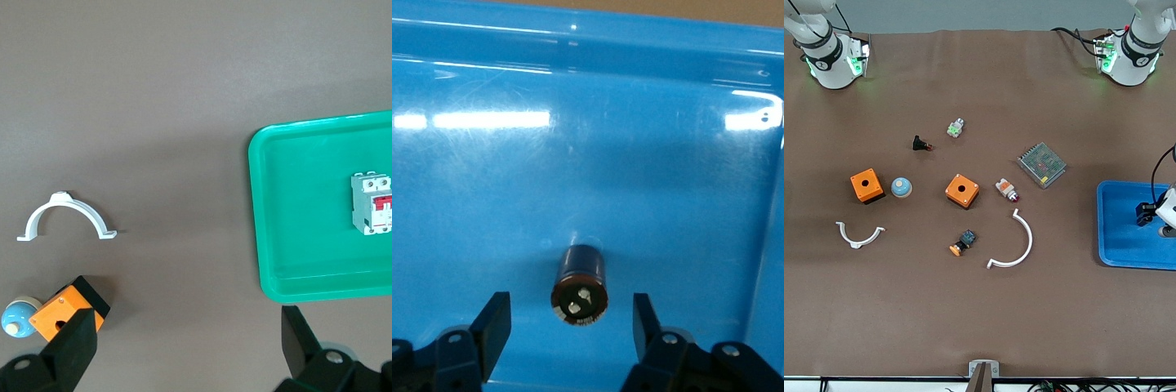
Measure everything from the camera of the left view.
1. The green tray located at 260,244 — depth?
448 millimeters
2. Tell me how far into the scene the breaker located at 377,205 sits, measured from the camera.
378 millimeters
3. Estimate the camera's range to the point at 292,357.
126 millimeters
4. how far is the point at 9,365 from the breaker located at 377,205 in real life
397 millimeters
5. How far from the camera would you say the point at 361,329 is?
498 millimeters
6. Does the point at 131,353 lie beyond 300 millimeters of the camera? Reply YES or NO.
YES
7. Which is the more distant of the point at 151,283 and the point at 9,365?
the point at 151,283
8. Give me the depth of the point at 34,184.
486 millimeters
